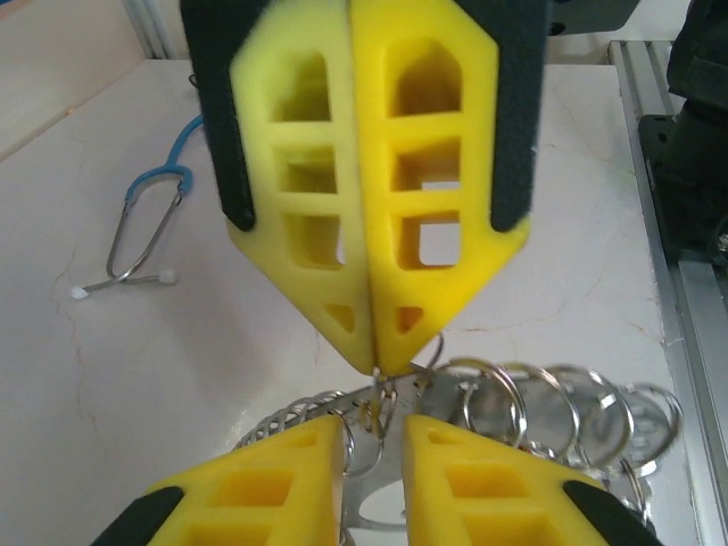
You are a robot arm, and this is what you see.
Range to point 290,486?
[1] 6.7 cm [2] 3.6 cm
[1]
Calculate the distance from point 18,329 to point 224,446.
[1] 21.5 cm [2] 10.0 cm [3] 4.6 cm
[1]
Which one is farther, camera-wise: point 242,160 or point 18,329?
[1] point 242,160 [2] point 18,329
[2]
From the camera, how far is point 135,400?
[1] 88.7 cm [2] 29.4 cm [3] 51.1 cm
[2]
